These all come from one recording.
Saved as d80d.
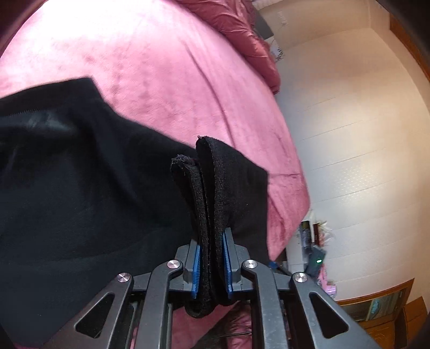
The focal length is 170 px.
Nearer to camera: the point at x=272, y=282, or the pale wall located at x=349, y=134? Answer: the point at x=272, y=282
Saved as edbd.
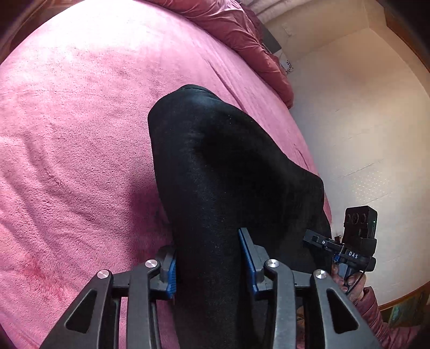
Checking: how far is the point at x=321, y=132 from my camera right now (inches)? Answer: approximately 62.4in
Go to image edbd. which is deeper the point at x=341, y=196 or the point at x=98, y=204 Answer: the point at x=341, y=196
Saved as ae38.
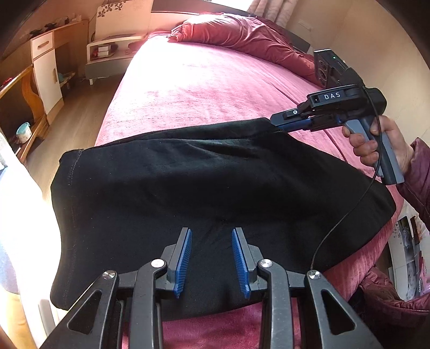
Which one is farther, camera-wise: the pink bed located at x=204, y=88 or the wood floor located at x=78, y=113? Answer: the wood floor
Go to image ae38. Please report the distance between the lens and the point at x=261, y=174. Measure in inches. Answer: approximately 7.7in
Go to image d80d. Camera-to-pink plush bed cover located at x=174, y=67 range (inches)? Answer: approximately 10.3in
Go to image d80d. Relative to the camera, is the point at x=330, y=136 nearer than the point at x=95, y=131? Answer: no
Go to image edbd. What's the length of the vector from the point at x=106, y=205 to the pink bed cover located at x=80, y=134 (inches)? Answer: approximately 2.7in
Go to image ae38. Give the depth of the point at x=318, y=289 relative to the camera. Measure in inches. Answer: approximately 2.1in
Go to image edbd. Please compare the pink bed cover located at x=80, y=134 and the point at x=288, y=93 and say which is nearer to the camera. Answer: the pink bed cover located at x=80, y=134
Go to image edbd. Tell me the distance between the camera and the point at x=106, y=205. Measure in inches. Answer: approximately 4.4in
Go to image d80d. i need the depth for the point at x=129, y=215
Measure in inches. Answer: approximately 5.9in
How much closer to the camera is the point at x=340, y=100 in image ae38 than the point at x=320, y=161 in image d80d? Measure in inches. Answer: 57.3in
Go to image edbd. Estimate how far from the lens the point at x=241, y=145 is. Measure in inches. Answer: approximately 4.9in
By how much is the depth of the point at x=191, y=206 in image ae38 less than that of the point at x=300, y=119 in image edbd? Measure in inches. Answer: 63.1in
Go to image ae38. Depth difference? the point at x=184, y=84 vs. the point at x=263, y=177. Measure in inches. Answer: approximately 5.1in
